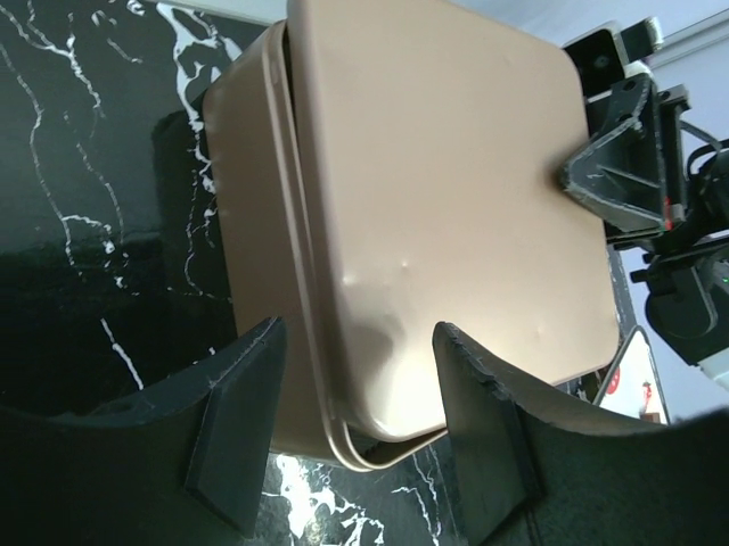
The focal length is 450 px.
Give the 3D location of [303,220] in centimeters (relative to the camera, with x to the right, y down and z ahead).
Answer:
(-2.2, -2.0, 15.9)

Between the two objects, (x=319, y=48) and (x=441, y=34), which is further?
(x=441, y=34)

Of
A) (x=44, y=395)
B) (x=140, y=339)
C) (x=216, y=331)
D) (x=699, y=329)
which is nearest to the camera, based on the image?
(x=44, y=395)

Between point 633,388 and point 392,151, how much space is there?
1.812 feet

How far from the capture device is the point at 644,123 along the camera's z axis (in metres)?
0.27

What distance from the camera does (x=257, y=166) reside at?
0.566ft

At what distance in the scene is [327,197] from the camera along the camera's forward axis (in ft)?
0.51

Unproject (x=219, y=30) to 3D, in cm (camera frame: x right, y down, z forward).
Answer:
(-7.3, -12.2, 21.7)

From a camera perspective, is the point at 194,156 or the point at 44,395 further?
the point at 194,156

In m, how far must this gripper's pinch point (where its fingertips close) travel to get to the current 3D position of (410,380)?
0.03

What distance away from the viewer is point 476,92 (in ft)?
0.67

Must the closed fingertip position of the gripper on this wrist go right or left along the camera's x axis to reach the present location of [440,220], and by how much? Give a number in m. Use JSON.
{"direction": "right", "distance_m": 0.032}

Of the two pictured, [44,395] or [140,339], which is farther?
[140,339]

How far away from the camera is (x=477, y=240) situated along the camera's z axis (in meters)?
0.20

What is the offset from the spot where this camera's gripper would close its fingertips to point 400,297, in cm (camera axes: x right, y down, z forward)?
(1.5, -1.2, 1.8)

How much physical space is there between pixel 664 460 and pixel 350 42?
0.547ft

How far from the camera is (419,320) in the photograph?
6.77 inches

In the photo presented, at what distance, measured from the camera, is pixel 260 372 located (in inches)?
4.51

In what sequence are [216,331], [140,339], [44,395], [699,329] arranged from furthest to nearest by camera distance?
[699,329], [216,331], [140,339], [44,395]

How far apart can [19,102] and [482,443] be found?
0.18 meters

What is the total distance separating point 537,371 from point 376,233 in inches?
4.23

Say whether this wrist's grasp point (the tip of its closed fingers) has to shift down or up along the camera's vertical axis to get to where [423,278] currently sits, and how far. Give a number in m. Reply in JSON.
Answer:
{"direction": "up", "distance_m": 0.019}

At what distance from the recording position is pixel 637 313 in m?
0.65

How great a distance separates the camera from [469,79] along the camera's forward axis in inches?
7.96

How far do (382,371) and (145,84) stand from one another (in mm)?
155

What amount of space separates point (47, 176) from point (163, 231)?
4.3 centimetres

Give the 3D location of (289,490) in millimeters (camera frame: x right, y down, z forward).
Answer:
(-35, 99, 204)
